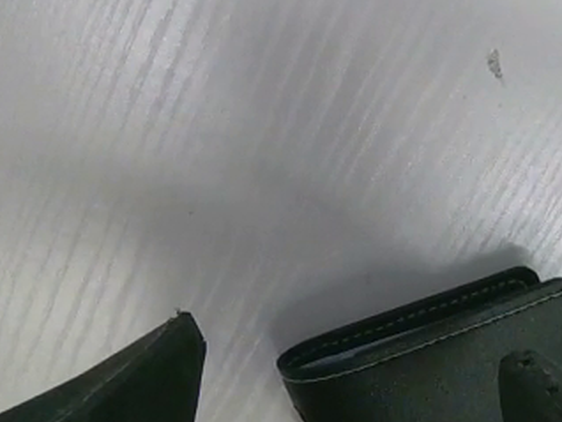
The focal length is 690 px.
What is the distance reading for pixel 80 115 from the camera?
169 mm

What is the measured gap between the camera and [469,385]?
16.2 centimetres

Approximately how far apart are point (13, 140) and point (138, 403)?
78 millimetres

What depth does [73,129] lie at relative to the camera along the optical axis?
0.170 m

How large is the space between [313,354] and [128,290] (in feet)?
0.160

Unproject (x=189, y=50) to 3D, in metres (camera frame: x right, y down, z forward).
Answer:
(-0.020, -0.036, 0.166)

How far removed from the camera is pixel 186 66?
166 millimetres

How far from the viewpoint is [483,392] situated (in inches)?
6.41

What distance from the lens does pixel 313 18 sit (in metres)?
0.164

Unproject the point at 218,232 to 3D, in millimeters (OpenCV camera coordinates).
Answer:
(-15, 5, 175)

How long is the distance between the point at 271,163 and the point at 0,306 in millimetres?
75

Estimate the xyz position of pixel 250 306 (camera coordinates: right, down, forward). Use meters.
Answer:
(-0.008, 0.025, 0.179)

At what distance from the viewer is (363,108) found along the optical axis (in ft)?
0.552

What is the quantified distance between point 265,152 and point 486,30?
0.060m

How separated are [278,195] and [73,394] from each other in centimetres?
7.5

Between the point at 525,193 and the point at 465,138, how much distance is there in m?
0.022

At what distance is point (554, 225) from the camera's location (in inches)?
6.86

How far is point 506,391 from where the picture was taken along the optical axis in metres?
0.143
